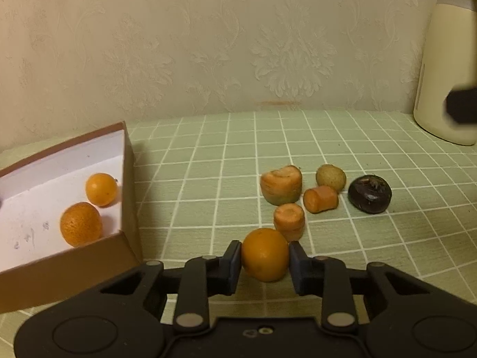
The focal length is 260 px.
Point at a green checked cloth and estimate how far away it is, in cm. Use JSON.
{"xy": [427, 227], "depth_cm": 19.5}
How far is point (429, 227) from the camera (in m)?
0.195
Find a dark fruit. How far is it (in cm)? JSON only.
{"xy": [369, 193], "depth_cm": 20.7}
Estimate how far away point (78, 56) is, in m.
0.321
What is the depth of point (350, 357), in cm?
4.7
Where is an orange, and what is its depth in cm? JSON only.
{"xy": [264, 254], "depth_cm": 13.1}
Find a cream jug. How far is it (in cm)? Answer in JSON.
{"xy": [455, 65], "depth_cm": 26.6}
